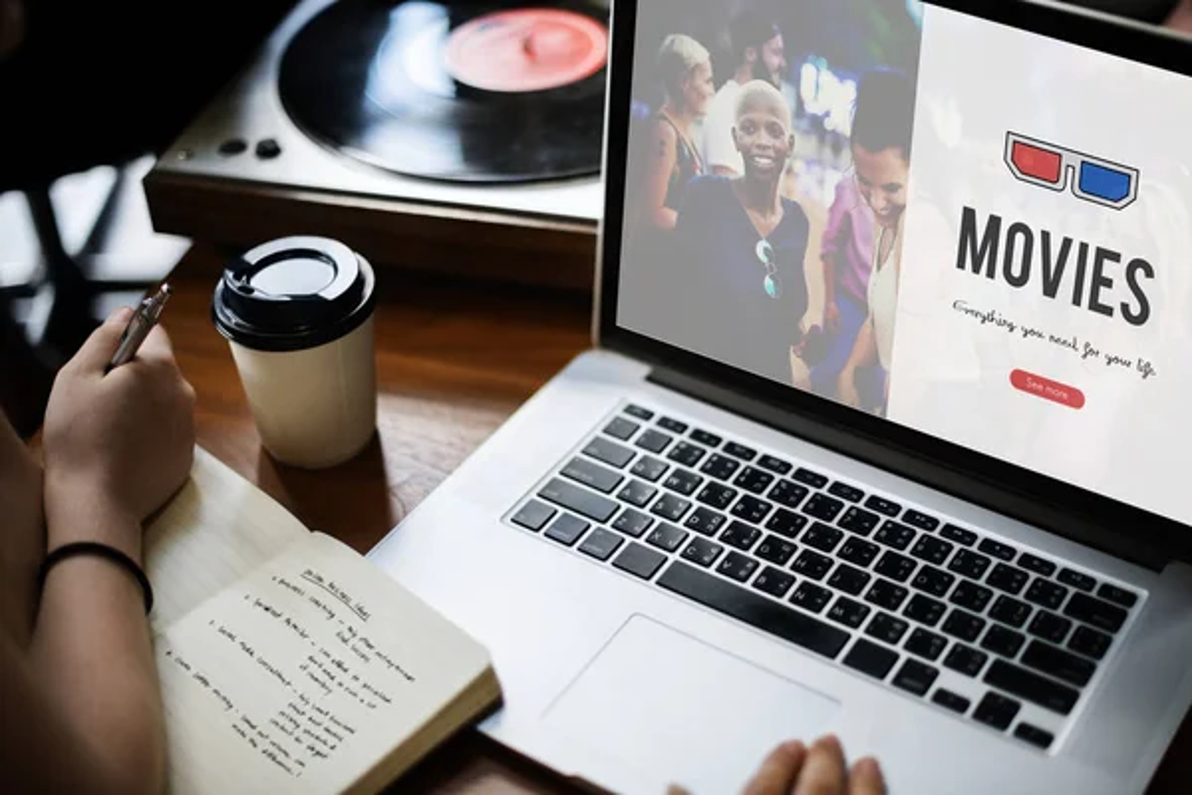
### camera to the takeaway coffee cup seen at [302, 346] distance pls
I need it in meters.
1.065 meters

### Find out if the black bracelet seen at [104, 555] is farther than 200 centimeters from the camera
nope

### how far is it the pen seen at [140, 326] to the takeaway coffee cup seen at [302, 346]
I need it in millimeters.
83 millimeters

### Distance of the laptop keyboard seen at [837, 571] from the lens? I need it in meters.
1.038 meters

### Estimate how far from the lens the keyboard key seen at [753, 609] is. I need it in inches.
40.4 inches

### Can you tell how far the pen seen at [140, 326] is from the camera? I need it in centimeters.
108.8 centimeters

